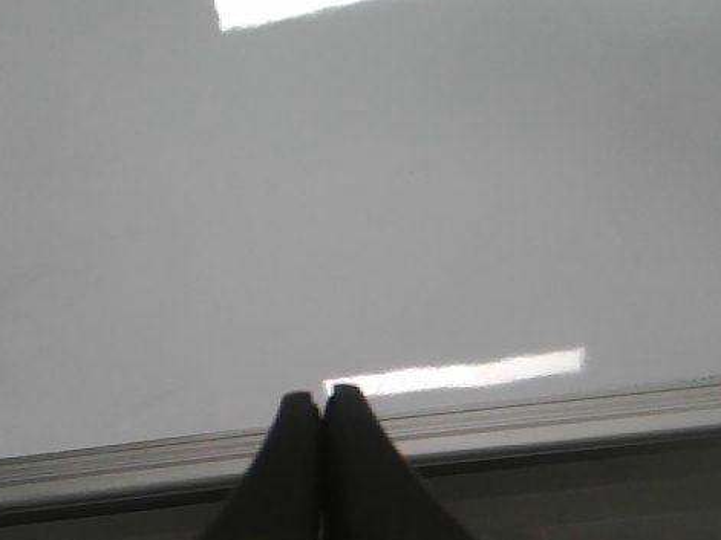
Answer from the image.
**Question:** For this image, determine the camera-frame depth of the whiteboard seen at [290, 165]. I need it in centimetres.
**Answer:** Roughly 31.6 centimetres

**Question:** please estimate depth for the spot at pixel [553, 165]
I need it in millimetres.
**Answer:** Roughly 310 millimetres

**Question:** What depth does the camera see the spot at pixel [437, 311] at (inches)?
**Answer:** Roughly 12.0 inches

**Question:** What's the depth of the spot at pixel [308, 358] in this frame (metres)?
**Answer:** Roughly 0.304 metres

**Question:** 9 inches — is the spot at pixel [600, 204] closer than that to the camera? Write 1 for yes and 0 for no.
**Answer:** 0

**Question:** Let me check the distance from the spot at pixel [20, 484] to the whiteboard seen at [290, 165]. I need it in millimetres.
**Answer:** Roughly 168 millimetres

